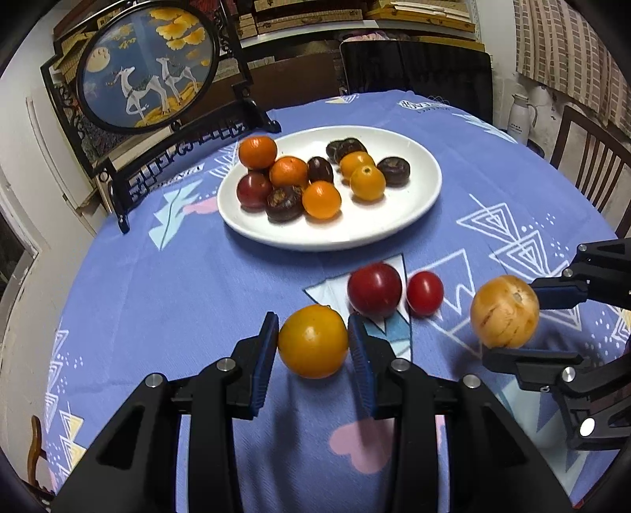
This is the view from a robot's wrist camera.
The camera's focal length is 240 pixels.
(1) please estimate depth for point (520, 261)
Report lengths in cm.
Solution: 16.5 centimeters.
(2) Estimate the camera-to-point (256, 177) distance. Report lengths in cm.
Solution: 24.8 centimeters.
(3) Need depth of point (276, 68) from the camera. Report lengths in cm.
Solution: 90.0 centimeters.
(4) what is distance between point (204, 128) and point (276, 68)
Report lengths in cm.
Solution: 79.7 centimeters.
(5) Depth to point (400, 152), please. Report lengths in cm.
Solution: 28.6 centimeters.
